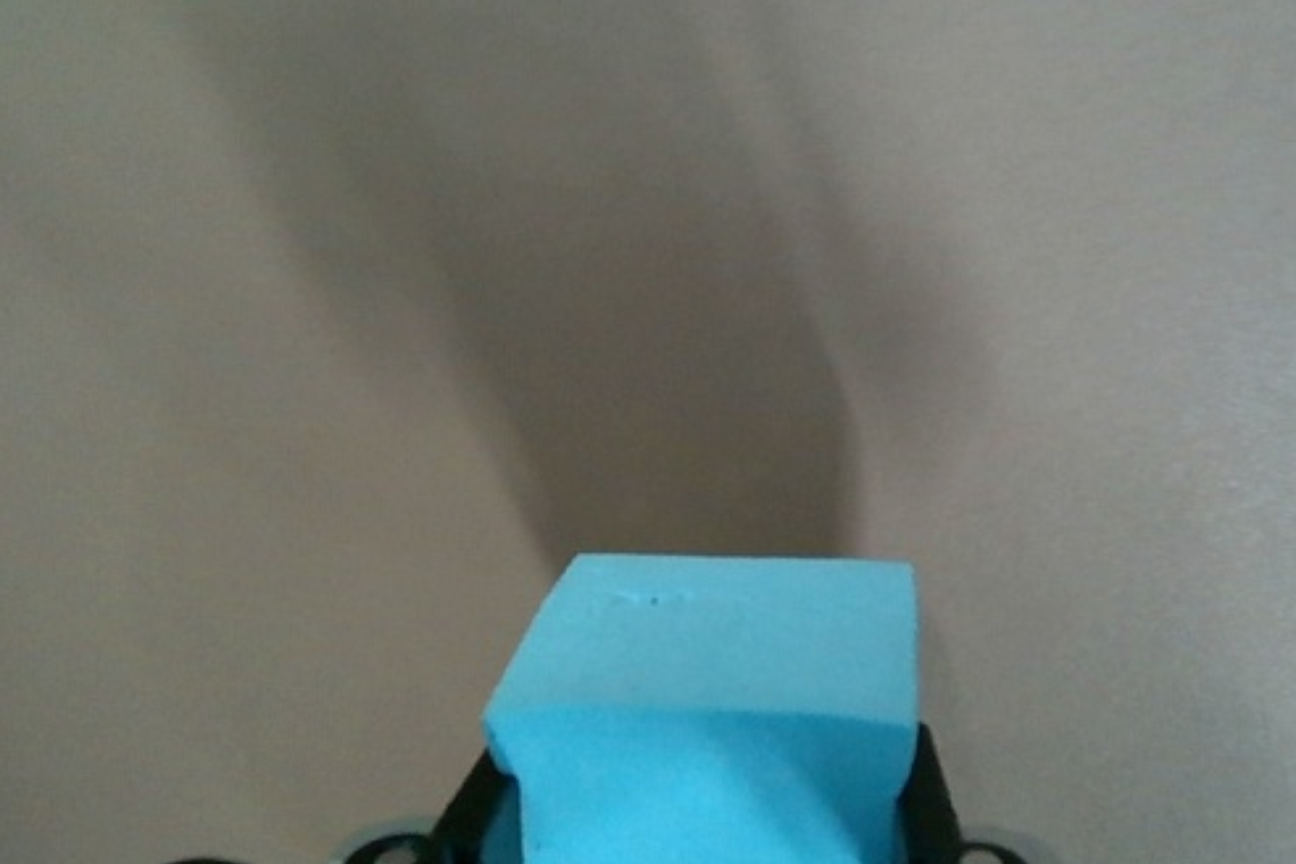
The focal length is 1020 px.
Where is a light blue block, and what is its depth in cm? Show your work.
Location: (704, 717)
Edge pixels: (522, 798), (894, 798)
Span in pixels = 894 - 522 = 372 px
Real span ≈ 4.9 cm
Depth = focal length * real span / span in pixels = 1020 * 4.9 / 372 = 13.4 cm
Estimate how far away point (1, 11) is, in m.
0.235
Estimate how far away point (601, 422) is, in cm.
23.0
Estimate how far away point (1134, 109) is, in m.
0.187
